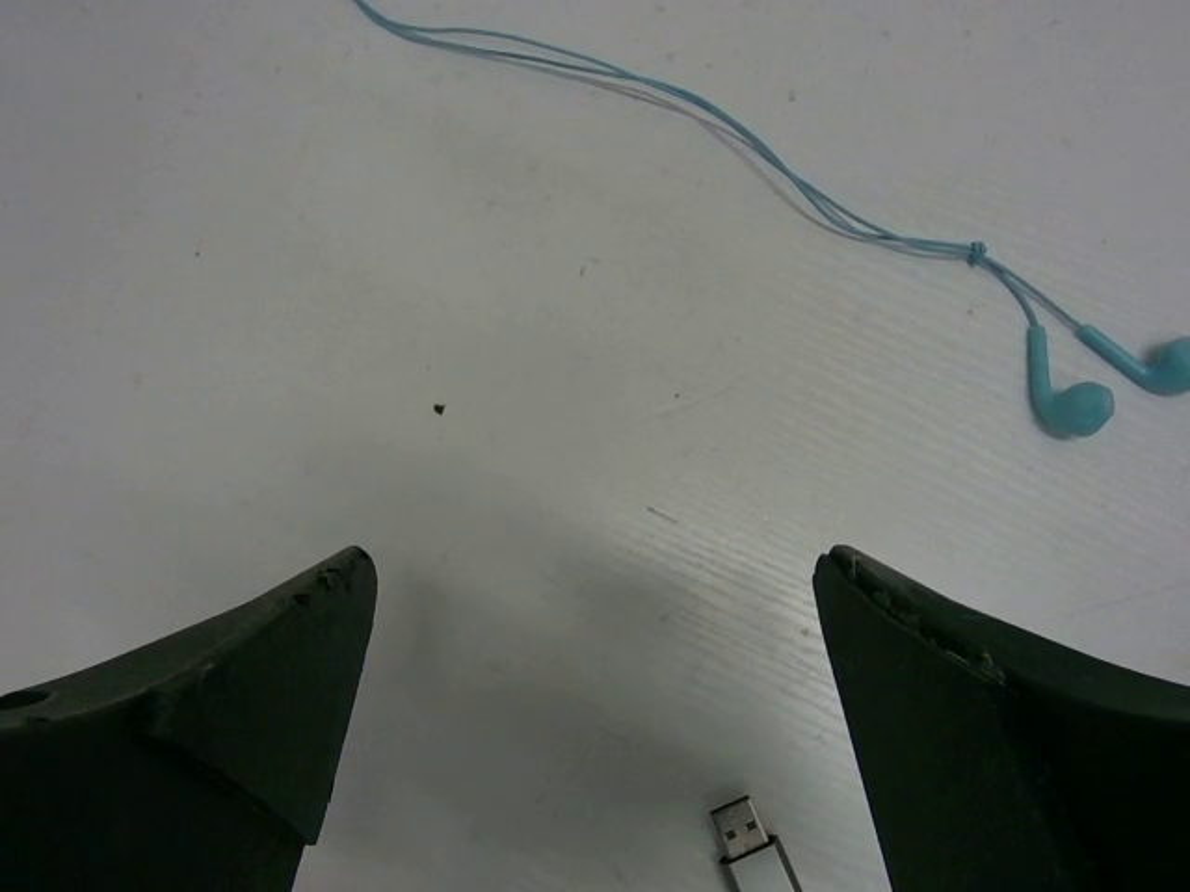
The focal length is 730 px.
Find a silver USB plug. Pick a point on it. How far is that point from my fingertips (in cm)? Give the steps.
Where the fingertips would meet: at (588, 568), depth ≈ 14.9 cm
Silver USB plug: at (744, 829), depth ≈ 19.2 cm
Forward = object depth − fingertip depth = 19.2 − 14.9 = 4.3 cm
Right of the fingertips ≈ 4.1 cm
Down from the fingertips ≈ 7.7 cm
Straight-line distance = √(forward² + right² + down²) = √(4.3² + 4.1² + 7.7²) = 9.7 cm
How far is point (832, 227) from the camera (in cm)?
23.3
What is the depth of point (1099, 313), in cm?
22.1
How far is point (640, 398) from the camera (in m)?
0.225
